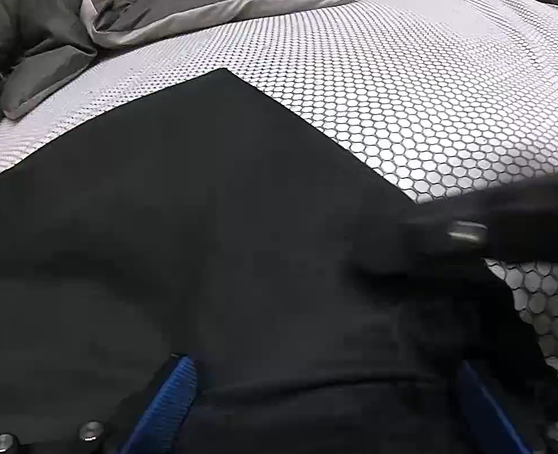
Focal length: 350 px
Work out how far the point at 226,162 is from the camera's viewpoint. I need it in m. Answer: 0.221
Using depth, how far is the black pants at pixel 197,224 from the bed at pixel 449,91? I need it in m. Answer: 0.249
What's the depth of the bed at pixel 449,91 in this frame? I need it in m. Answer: 0.280
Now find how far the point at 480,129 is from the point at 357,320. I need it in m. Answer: 0.193
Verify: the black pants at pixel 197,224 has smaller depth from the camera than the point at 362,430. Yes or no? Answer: no
